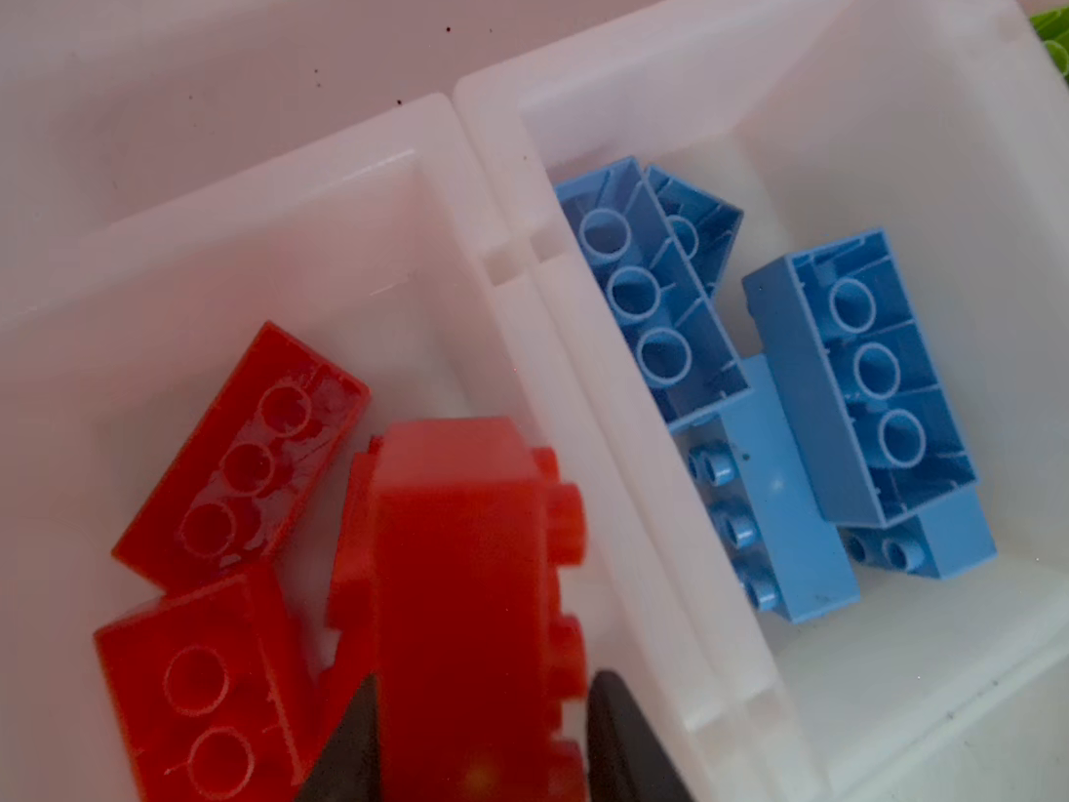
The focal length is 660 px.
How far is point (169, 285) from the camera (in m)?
0.13
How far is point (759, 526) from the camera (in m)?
0.17
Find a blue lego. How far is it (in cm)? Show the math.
Position in the image: (684, 350)
Edge pixels: (593, 172), (713, 413)
Apparent size = √((713 − 593)² + (413 − 172)²) = 269 px
Physical size ≈ 6.5 cm
Depth = focal length × physical size / apparent size = 660 × 6.5 / 269 = 15.9 cm
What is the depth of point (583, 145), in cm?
16.1
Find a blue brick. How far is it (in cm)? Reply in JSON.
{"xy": [781, 541], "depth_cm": 16.9}
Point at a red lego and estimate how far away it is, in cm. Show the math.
Position in the image: (222, 509)
Edge pixels: (189, 437), (301, 512)
Apparent size = √((301 − 189)² + (512 − 437)²) = 135 px
Physical size ≈ 3.3 cm
Depth = focal length × physical size / apparent size = 660 × 3.3 / 135 = 16.1 cm
